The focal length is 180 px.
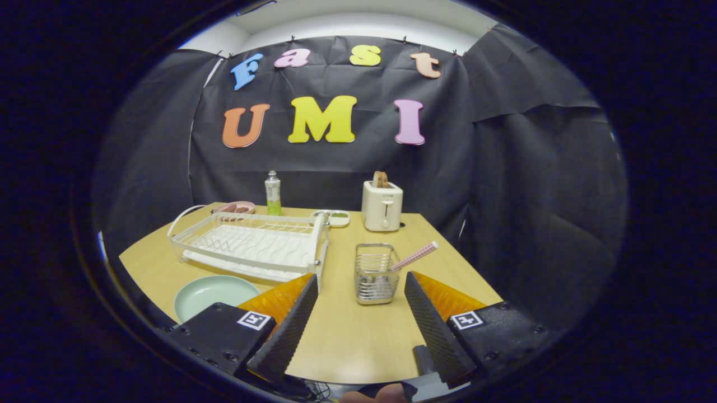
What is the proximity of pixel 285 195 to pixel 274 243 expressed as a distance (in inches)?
20.53

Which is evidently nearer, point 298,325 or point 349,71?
point 298,325

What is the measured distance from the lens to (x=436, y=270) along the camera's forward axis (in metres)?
0.399

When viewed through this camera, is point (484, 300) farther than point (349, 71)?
No

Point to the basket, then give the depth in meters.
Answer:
[376, 273], 0.269 meters

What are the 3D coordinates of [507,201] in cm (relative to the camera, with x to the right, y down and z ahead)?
(67.0, -2.1, 63.9)

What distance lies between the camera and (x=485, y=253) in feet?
2.539

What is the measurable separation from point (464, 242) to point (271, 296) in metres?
1.162

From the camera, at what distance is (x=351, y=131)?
868 millimetres

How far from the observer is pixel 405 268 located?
40.7 centimetres

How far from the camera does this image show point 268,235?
1.664ft

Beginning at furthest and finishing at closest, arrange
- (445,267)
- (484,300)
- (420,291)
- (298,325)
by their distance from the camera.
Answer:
1. (445,267)
2. (484,300)
3. (420,291)
4. (298,325)

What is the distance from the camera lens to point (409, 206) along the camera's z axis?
99.2cm

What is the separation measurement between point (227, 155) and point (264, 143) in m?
0.275

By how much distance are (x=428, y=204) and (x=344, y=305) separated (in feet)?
2.830

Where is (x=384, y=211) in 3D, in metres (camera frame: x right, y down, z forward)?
(0.072, 0.025, 0.623)

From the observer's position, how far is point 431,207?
100.6 cm

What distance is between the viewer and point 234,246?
0.408 meters

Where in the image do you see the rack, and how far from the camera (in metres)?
(252, 243), 0.442 metres
